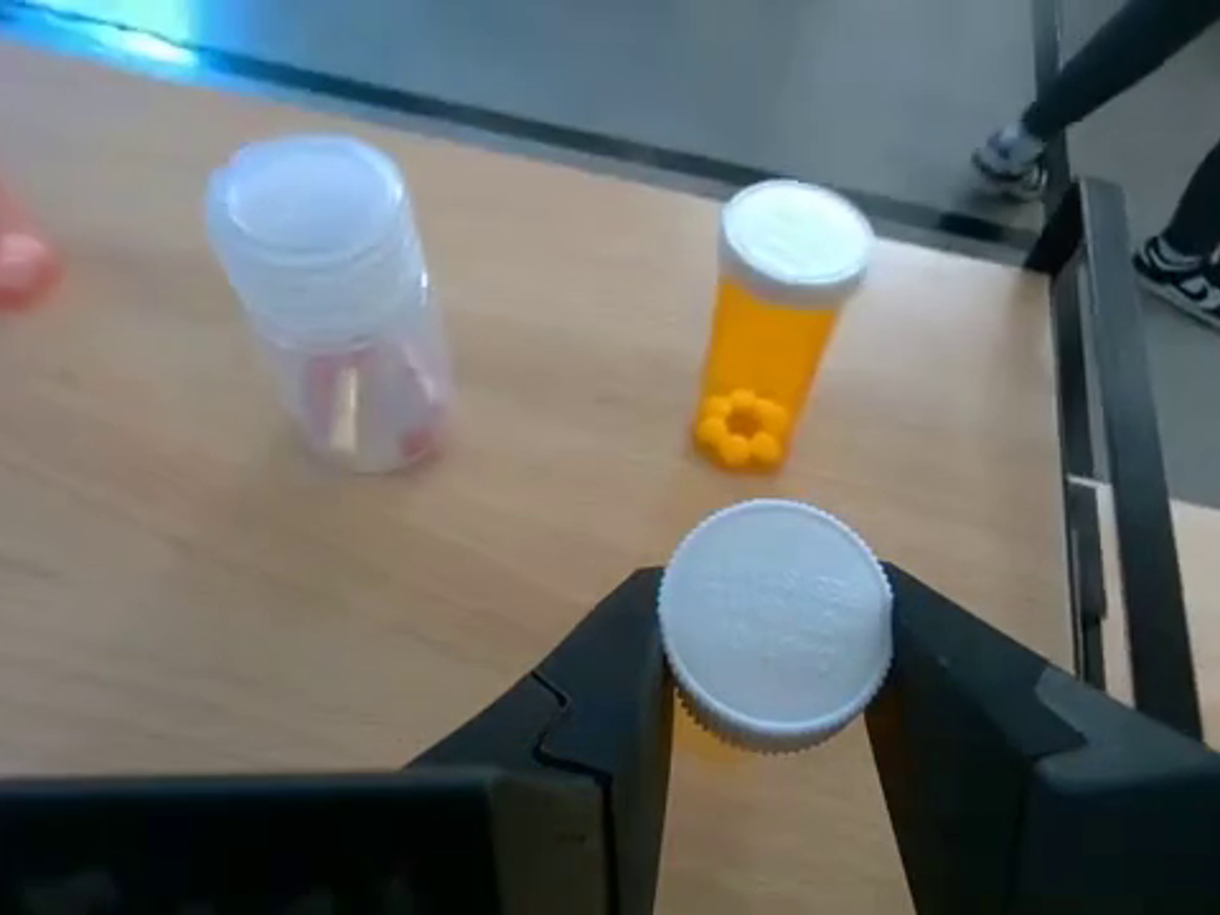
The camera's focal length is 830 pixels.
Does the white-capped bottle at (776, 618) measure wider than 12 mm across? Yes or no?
Yes.
